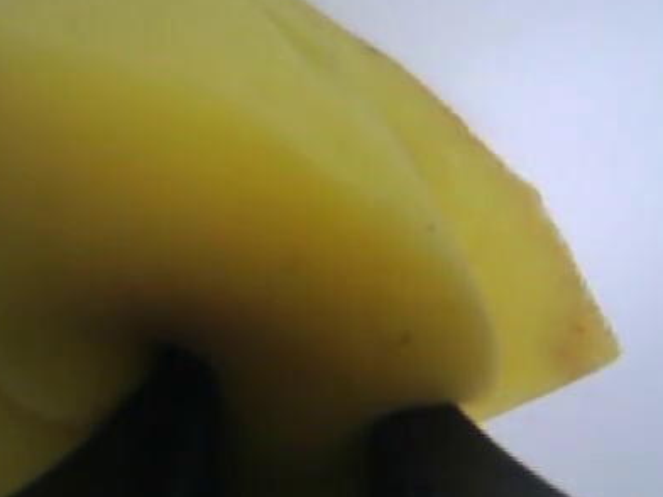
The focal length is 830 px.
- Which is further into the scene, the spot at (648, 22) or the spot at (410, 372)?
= spot at (648, 22)
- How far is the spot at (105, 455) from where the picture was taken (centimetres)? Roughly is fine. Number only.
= 8
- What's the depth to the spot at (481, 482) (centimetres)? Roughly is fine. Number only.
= 8
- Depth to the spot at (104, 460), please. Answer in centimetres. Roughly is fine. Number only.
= 8
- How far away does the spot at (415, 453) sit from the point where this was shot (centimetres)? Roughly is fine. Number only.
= 9
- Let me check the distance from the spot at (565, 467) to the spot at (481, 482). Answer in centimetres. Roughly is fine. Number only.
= 11
